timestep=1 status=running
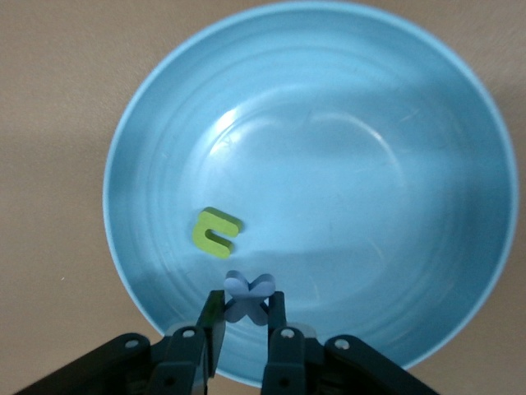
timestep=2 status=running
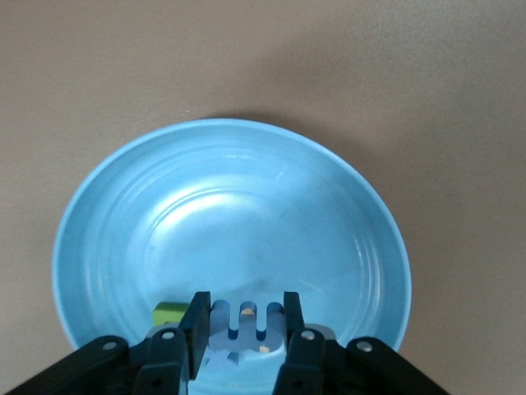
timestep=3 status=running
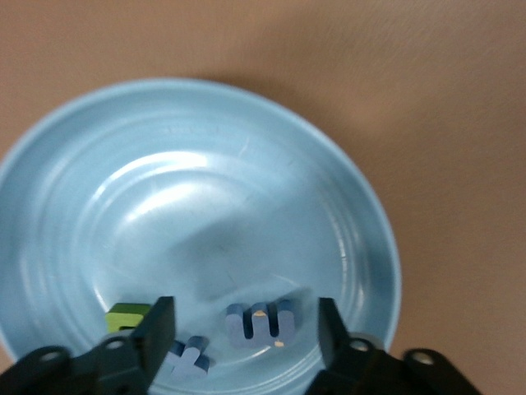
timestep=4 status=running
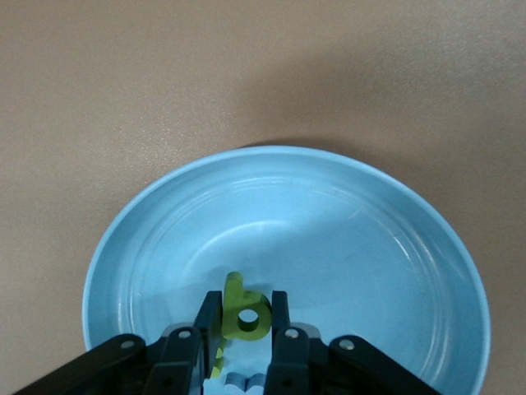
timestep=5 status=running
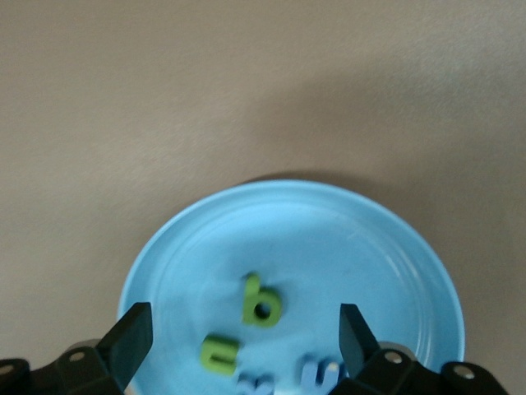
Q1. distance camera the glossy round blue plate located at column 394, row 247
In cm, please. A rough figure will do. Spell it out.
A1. eighteen centimetres

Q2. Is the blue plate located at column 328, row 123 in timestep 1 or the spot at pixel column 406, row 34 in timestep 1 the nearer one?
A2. the spot at pixel column 406, row 34 in timestep 1

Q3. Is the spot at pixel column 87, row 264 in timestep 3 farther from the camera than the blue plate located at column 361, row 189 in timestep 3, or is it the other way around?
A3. the spot at pixel column 87, row 264 in timestep 3

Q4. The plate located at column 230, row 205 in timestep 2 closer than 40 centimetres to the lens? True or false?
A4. true

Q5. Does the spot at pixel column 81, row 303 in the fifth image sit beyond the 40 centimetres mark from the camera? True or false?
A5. false

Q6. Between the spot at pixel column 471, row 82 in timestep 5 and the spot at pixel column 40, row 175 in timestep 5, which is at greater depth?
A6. the spot at pixel column 40, row 175 in timestep 5

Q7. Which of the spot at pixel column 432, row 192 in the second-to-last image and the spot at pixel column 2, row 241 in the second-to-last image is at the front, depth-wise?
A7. the spot at pixel column 432, row 192 in the second-to-last image

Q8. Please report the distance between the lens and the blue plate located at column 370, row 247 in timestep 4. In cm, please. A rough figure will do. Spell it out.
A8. sixteen centimetres

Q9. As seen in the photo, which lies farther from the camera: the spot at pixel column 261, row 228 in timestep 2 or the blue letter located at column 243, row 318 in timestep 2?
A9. the spot at pixel column 261, row 228 in timestep 2

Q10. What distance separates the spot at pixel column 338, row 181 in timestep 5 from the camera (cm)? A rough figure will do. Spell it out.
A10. nineteen centimetres

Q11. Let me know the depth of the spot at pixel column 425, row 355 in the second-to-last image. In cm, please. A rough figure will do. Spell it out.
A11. seventeen centimetres

